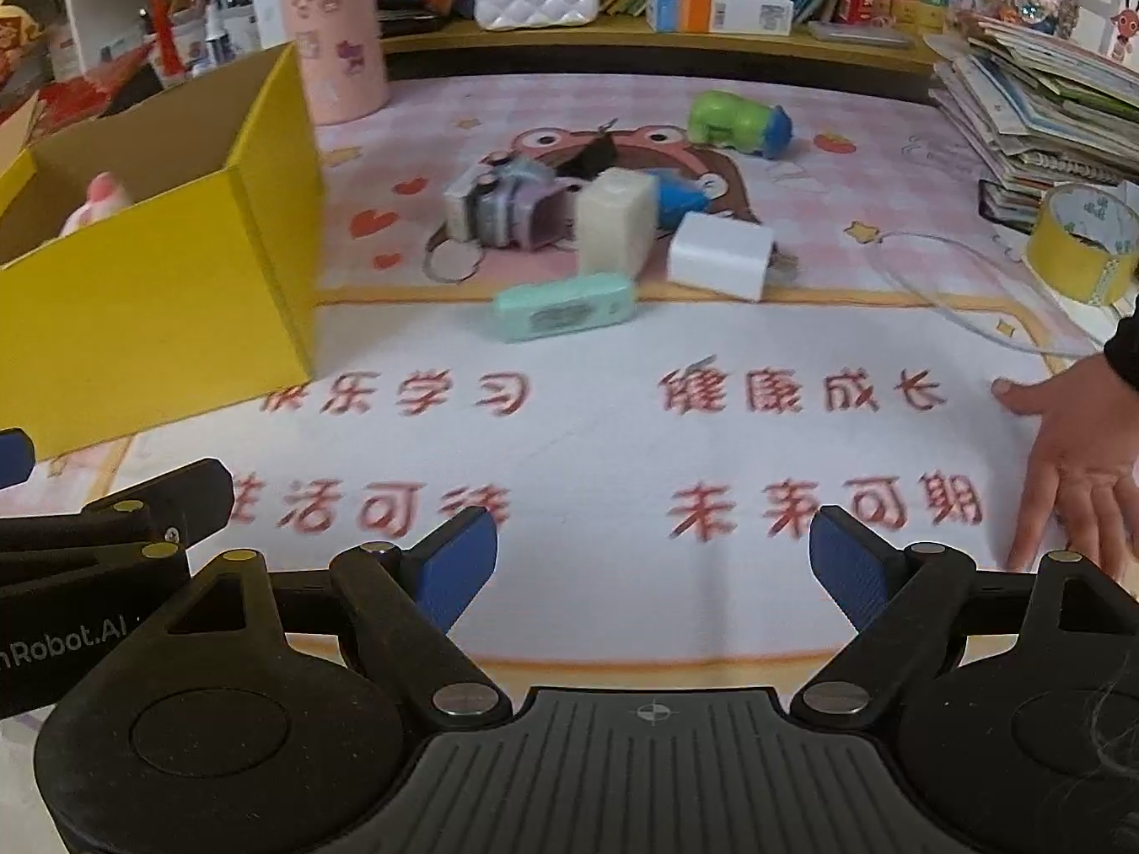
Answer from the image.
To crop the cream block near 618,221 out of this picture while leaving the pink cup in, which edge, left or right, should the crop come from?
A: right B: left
A

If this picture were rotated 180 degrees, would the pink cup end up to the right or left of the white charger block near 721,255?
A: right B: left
A

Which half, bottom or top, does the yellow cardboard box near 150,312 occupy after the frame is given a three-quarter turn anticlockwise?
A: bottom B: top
B

